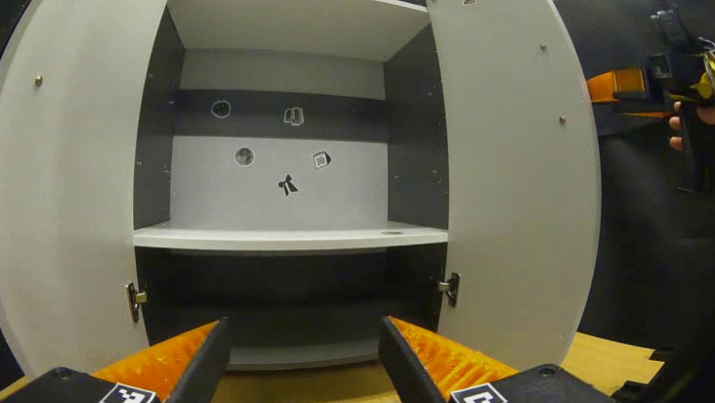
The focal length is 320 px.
Give the depth of the open cabinet at (288, 123) relative to the camera. In inches, please. Leave out the unit.
24.7
Please determine whether the spot at (445, 211) is closer to the camera than the spot at (275, 222).
yes
Who's closer to the camera, the spot at (119, 170) or the spot at (486, 157)?
spot at (119, 170)
what is distance of the spot at (254, 7) to the camera
In inches, please. Leave out the unit.
16.7
